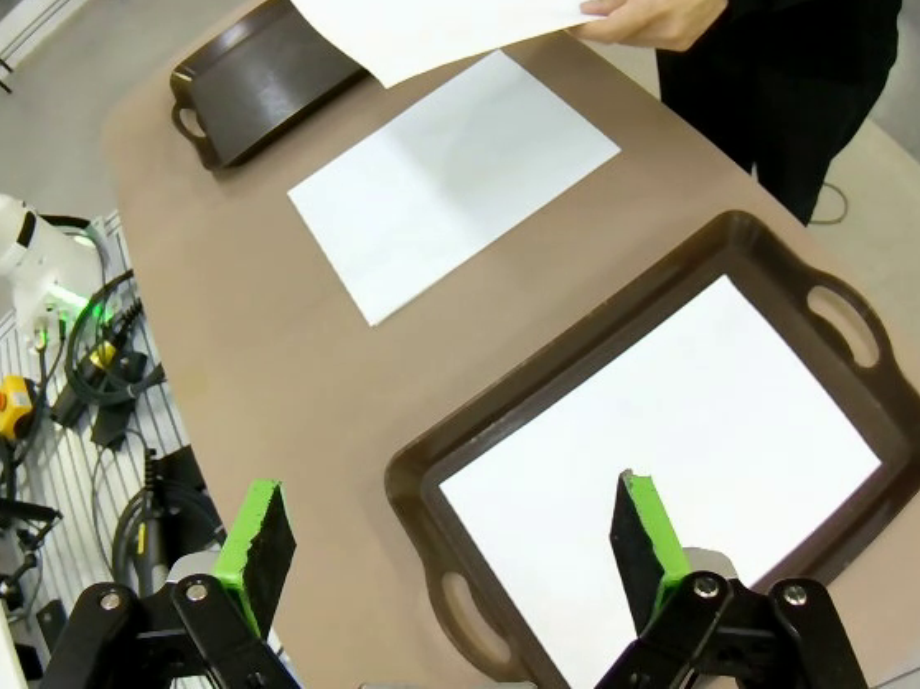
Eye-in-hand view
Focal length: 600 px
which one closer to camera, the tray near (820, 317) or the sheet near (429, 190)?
the tray

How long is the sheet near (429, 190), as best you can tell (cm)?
29.6 cm

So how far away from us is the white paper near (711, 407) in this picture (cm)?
43.6 cm

